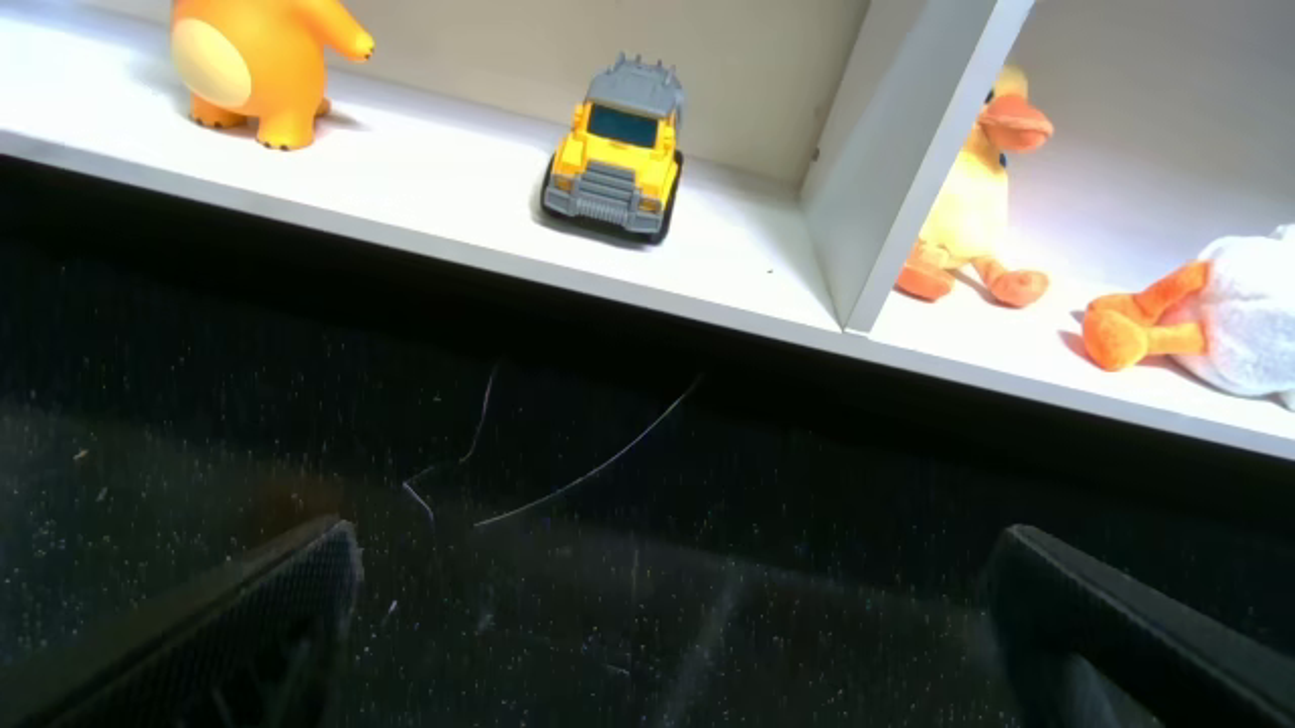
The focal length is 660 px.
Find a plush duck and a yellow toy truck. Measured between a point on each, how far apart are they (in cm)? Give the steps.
Plush duck: at (964, 231), depth ~ 34.2 cm
Yellow toy truck: at (618, 160), depth ~ 29.4 cm
Difference in the image plane ~ 18.2 cm
Depth difference = 34.2 - 29.4 = 4.8 cm
Straight-line distance = sqrt(difference in the image plane**2 + depth difference**2) = sqrt(18.2**2 + 4.8**2) = 18.8 cm
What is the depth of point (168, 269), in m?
0.380
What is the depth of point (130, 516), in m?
0.250
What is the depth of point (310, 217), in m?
0.288
